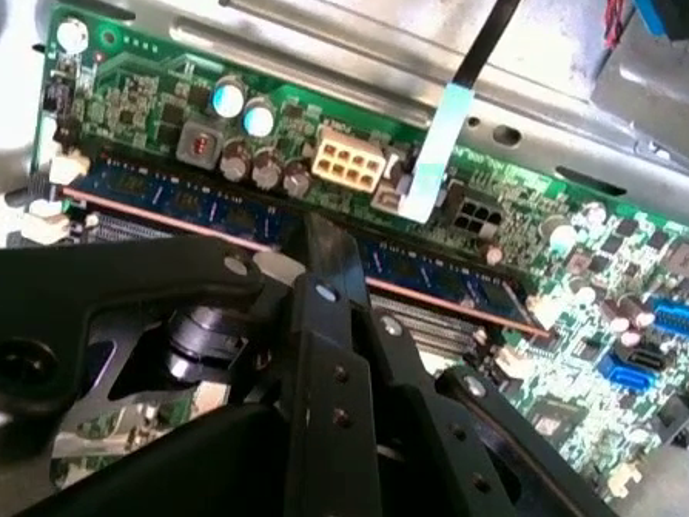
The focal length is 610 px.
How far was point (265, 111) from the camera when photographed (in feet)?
0.527

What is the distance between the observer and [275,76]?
16.9cm

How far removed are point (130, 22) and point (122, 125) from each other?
2.8 cm

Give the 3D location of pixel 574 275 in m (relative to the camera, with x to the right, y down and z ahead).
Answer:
(0.074, 0.006, 0.204)

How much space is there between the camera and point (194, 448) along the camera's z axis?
75 millimetres

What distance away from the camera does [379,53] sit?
0.179m

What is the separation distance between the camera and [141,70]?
0.161 m

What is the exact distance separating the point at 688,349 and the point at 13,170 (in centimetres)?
23.4

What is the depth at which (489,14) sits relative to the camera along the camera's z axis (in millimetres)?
178

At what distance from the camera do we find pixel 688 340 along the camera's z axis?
220mm

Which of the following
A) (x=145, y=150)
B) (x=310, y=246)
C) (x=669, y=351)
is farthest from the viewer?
(x=669, y=351)

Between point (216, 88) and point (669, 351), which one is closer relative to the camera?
point (216, 88)

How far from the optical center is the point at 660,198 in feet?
0.672

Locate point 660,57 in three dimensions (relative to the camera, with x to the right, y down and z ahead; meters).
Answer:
(0.079, -0.050, 0.160)

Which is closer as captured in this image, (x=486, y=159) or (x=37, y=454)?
(x=37, y=454)

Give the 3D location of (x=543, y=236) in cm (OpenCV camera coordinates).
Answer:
(6.2, -0.7, 19.6)

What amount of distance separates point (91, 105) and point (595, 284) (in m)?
0.166

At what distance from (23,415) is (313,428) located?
0.112ft

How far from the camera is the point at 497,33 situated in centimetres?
16.4

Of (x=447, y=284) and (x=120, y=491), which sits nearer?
(x=120, y=491)

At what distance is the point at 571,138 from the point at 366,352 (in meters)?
0.116

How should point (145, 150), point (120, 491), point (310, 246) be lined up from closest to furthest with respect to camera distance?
point (120, 491) → point (310, 246) → point (145, 150)

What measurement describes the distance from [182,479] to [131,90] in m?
0.125
